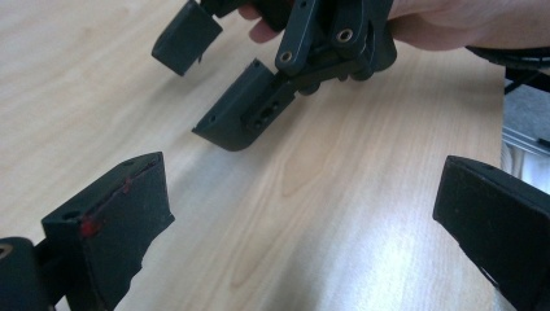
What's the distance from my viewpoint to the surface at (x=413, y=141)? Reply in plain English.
It's 210 millimetres away.
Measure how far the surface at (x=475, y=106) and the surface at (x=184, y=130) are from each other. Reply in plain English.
They're about 240 millimetres apart.
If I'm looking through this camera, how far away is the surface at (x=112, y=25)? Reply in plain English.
Close to 254 millimetres.
